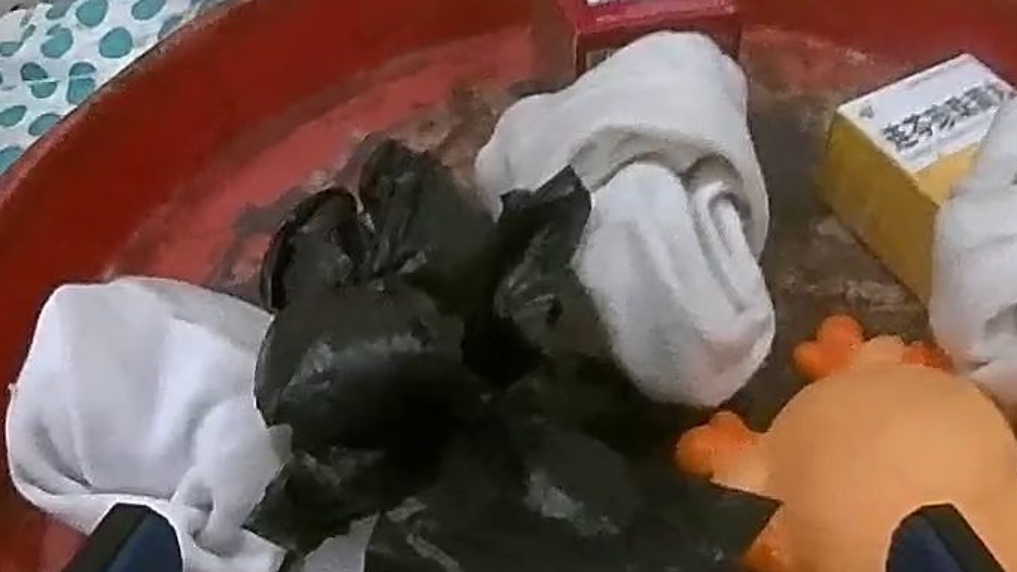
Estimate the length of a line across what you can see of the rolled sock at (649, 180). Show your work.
Real size ≈ 6.4 cm
Edge pixels: (572, 86), (773, 331)
Size in the image = √((773 − 572)² + (331 − 86)²) = 317 px
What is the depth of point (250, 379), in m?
0.151
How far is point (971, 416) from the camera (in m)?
0.139
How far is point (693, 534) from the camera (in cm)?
12.2
